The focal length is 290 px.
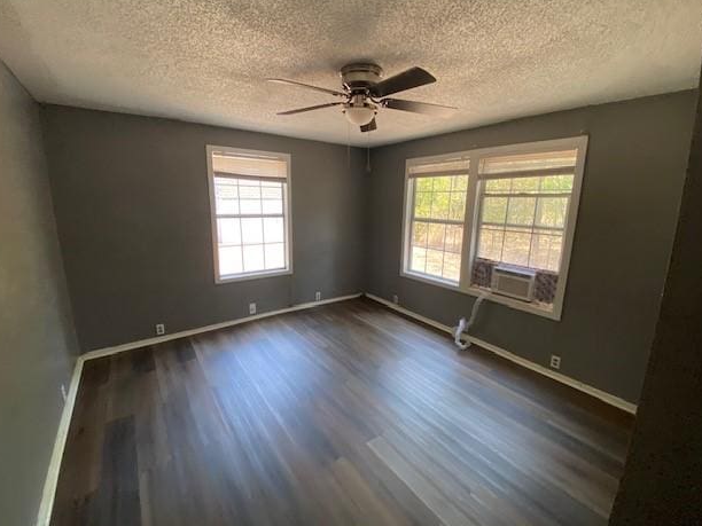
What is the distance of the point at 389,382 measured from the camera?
107 inches

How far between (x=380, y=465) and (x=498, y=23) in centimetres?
250

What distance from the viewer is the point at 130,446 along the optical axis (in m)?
1.97

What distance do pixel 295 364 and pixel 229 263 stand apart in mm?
1645

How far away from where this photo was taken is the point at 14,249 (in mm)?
1633

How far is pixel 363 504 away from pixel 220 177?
342 centimetres

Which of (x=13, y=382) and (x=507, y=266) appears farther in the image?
(x=507, y=266)

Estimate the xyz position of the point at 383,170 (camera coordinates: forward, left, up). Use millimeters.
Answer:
(4474, -497, 1420)

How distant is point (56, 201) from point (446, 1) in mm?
3444

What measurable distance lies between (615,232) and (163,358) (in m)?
4.29

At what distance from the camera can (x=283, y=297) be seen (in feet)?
14.0

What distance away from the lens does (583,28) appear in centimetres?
138

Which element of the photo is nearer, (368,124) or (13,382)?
(13,382)

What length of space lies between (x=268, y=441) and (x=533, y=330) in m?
2.61

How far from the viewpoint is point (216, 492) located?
168cm

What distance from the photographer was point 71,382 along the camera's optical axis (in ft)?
8.18

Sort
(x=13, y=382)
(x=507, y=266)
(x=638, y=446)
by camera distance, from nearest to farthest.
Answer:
(x=638, y=446), (x=13, y=382), (x=507, y=266)

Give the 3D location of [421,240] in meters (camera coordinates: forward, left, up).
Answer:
(4.11, -0.99, 0.32)

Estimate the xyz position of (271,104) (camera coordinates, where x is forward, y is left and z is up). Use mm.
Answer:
(2544, 694, 1378)

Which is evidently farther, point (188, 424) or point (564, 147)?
point (564, 147)

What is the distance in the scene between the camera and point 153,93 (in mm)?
2321

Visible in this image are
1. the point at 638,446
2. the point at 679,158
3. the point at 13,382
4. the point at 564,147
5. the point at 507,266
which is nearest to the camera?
the point at 638,446

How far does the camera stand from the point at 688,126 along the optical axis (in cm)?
201
